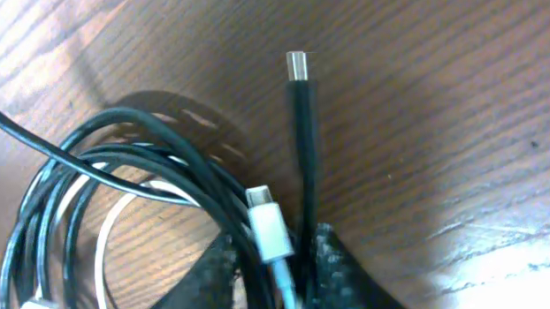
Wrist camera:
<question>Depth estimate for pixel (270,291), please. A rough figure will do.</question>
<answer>9cm</answer>
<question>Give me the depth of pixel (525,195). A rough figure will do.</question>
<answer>8cm</answer>
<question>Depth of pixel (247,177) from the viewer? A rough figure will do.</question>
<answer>11cm</answer>
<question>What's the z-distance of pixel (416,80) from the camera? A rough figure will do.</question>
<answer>9cm</answer>
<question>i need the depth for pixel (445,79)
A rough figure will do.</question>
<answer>8cm</answer>
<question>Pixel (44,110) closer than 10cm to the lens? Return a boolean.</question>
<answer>false</answer>
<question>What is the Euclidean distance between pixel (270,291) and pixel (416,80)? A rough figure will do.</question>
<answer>8cm</answer>
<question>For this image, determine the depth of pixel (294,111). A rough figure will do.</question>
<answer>10cm</answer>
